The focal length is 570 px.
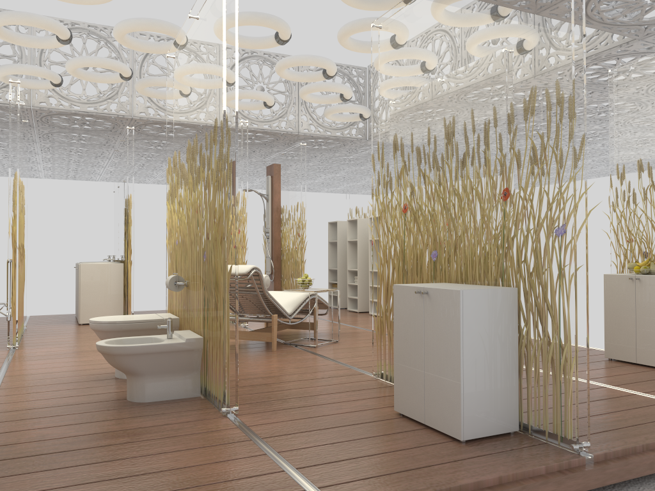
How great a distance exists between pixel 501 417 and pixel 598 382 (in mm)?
1576

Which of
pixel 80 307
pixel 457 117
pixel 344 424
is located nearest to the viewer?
pixel 344 424

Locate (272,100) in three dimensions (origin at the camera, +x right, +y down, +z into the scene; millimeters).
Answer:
(-760, -1990, 7792)

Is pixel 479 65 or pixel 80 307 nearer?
pixel 479 65

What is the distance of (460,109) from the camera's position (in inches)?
128

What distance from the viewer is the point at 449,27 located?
335 cm

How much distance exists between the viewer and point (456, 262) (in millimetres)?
3282

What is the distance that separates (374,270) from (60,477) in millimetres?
2437

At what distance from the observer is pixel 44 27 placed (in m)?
5.23

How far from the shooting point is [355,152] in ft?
34.2

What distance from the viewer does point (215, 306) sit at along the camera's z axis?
330 cm

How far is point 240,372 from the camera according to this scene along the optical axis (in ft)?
14.3

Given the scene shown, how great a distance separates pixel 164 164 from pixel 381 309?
8.85 metres

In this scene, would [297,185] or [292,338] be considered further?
[297,185]

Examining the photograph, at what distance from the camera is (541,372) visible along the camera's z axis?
8.87 feet

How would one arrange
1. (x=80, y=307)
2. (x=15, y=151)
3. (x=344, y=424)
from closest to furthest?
1. (x=344, y=424)
2. (x=15, y=151)
3. (x=80, y=307)

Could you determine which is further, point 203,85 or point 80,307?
point 80,307

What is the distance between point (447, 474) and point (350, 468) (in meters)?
0.40

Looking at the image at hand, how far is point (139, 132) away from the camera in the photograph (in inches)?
343

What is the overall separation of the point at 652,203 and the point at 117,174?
709 centimetres

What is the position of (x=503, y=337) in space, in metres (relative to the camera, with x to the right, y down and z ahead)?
(0.86, 0.45, 2.79)

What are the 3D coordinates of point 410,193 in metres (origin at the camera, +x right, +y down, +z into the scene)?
(0.54, -0.34, 3.71)

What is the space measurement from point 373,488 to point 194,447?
3.05 ft
